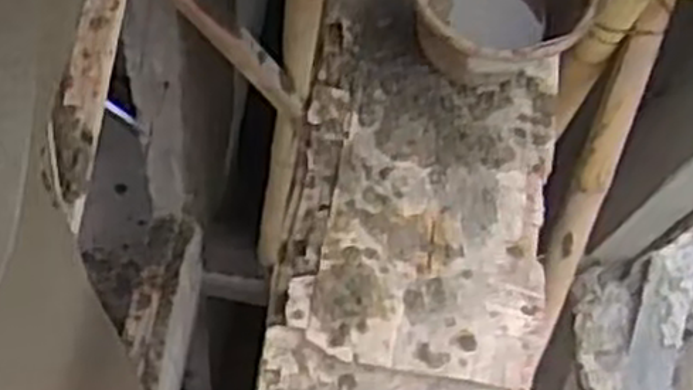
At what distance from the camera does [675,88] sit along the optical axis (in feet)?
6.63

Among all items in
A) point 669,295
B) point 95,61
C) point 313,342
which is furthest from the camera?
point 669,295

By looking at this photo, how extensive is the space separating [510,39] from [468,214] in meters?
0.25

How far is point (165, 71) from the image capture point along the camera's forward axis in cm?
213.1

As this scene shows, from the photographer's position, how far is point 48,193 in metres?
1.21

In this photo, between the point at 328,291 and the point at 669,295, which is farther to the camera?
the point at 669,295

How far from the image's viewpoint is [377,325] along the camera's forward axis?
4.365 feet

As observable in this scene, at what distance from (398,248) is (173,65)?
0.89m

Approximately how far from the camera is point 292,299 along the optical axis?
1.34 metres

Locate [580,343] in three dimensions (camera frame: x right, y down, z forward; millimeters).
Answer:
(536, 344, 2512)

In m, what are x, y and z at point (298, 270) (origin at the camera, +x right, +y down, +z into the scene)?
(-0.063, 0.096, 1.365)

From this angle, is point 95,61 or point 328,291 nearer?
point 328,291

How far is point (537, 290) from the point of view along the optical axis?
4.508ft

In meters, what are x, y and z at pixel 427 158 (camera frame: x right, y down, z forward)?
(0.105, -0.048, 1.422)

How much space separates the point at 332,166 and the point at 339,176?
1.6cm

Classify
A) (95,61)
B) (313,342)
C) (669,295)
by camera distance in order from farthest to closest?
(669,295), (95,61), (313,342)

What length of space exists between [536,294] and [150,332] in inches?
65.28

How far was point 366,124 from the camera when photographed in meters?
1.43

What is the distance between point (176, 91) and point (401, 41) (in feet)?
2.84

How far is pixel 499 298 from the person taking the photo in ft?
4.49

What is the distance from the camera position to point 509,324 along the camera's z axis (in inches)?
53.55

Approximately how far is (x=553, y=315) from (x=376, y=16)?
0.88 metres
